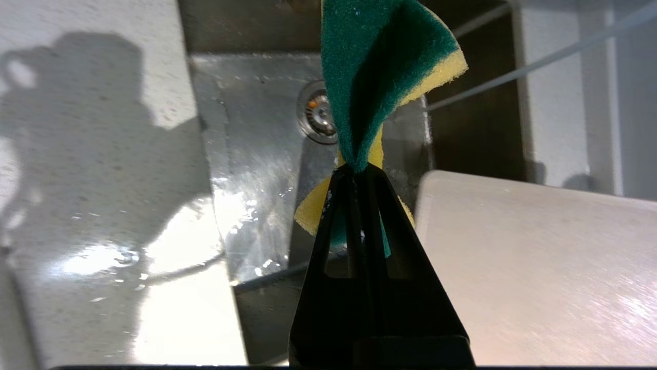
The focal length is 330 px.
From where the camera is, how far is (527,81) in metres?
0.571

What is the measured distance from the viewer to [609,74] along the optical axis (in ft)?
1.936

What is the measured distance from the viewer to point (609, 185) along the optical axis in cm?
61.2

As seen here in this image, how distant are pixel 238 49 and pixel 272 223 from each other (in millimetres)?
291

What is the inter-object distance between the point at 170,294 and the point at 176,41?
0.766 ft

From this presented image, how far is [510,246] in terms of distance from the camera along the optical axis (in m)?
0.306

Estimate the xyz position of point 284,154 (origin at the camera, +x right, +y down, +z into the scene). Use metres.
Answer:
(-0.077, -0.062, 0.591)

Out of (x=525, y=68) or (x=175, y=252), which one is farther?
(x=525, y=68)

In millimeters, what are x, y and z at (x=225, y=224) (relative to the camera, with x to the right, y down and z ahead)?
(-165, 57, 540)

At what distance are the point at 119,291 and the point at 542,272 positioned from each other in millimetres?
375

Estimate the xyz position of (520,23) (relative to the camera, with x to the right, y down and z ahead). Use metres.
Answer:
(0.319, -0.275, 0.550)

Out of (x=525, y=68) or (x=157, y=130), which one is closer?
(x=157, y=130)

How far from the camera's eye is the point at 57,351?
26.5 centimetres

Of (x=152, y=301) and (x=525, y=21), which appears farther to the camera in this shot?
(x=525, y=21)

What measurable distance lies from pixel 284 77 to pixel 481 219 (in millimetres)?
423

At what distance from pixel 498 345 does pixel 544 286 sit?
6.8 cm

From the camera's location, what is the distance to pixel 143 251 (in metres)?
0.293

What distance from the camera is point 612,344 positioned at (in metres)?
0.299

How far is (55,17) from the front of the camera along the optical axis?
0.269 meters

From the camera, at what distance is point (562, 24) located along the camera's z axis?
2.017ft

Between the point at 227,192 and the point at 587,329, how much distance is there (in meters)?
0.480
